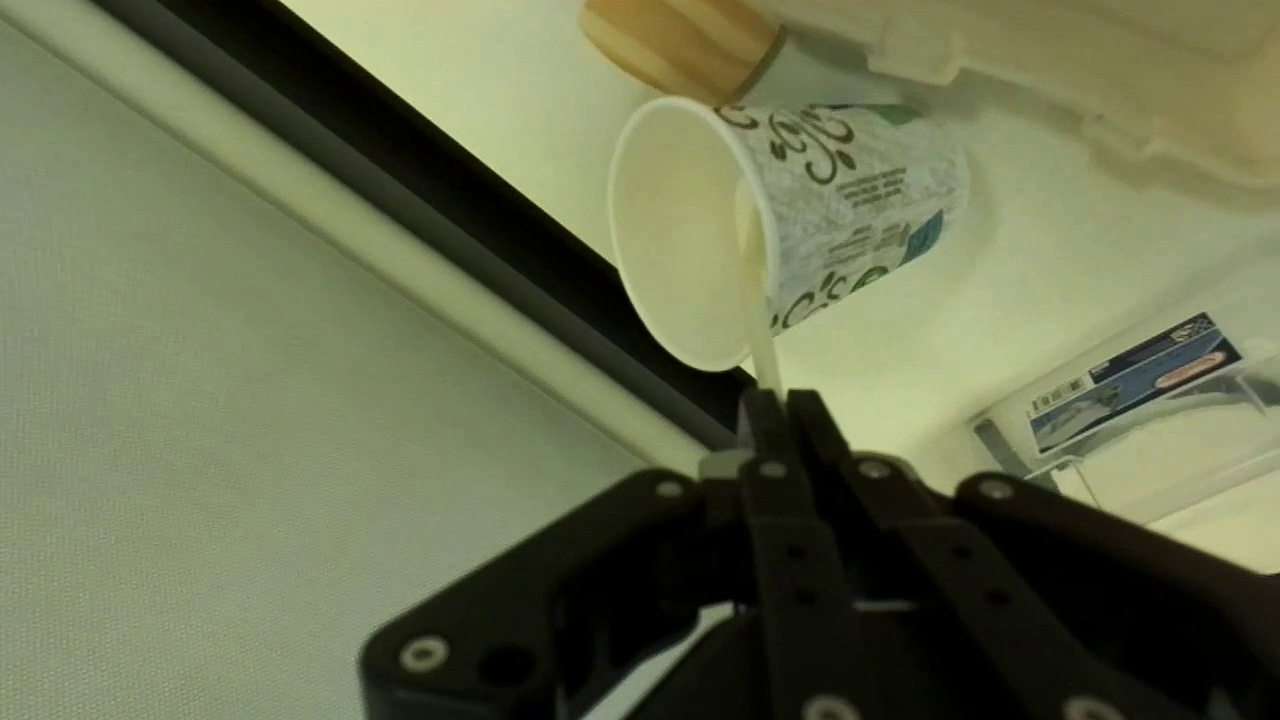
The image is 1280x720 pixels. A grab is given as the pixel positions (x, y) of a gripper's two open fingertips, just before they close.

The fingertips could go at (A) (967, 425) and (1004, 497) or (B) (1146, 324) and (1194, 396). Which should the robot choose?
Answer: B

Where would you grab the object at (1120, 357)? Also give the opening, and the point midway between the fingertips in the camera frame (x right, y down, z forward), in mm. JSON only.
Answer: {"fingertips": [[1041, 369], [1125, 427]], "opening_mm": 57, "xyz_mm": [203, 17, 340]}

